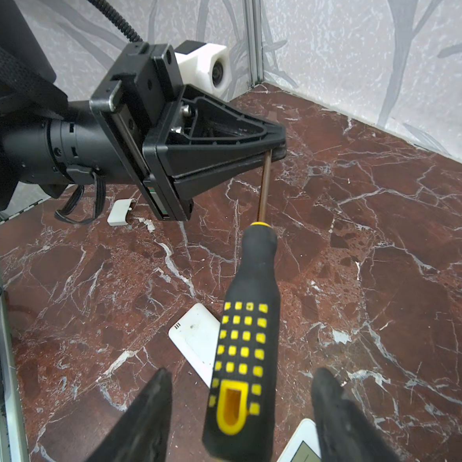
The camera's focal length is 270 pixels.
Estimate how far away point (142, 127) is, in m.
0.166
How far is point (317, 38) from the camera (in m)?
0.588
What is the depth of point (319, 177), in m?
0.477
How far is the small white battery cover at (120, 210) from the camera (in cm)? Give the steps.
Physical size ≈ 5.4 cm
Edge pixels: (115, 226), (125, 198)
Size in pixels = √((125 - 115)² + (226 - 198)²) = 30 px
Distance from the camera = focal length × physical size / size in pixels = 270 × 5.4 / 30 = 48.6 cm
